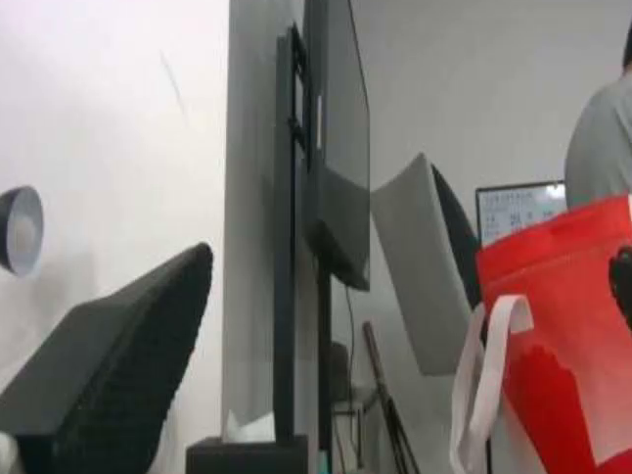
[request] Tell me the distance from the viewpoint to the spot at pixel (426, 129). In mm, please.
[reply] 3031 mm
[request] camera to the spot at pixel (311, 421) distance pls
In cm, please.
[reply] 149.4 cm
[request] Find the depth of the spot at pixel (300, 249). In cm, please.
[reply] 142.2 cm
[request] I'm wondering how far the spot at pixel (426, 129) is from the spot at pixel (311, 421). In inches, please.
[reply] 76.8 in
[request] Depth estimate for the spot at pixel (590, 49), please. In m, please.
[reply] 2.786 m
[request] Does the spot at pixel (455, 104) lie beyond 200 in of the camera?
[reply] no
